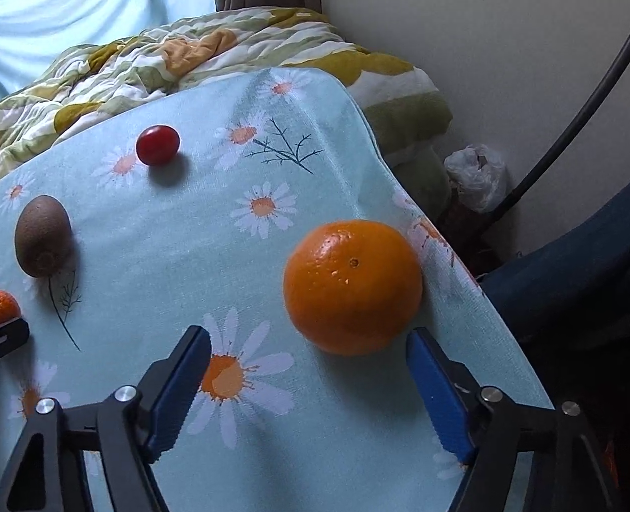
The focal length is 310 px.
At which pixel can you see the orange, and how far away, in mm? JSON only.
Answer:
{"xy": [353, 287], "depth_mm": 108}

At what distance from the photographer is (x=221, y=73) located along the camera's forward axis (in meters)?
0.604

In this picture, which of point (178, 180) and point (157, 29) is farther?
point (157, 29)

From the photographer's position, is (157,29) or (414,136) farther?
(157,29)

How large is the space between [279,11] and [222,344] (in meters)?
1.075

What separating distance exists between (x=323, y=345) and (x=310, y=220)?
3.16 inches

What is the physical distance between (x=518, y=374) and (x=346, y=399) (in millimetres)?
77

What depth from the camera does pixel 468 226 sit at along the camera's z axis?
2.047ft

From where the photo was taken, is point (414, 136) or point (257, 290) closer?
point (257, 290)

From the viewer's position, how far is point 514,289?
10.34 inches

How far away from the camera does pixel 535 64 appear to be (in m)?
0.360

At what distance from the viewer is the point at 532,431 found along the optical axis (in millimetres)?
56

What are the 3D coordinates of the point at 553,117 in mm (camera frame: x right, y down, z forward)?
(431, -245, 381)

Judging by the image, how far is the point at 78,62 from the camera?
64.8 cm

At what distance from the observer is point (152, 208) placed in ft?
0.593

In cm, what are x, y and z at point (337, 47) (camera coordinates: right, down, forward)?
(5.2, -45.5, 55.5)

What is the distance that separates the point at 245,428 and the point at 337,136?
0.187 meters

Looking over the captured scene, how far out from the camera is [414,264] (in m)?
0.117
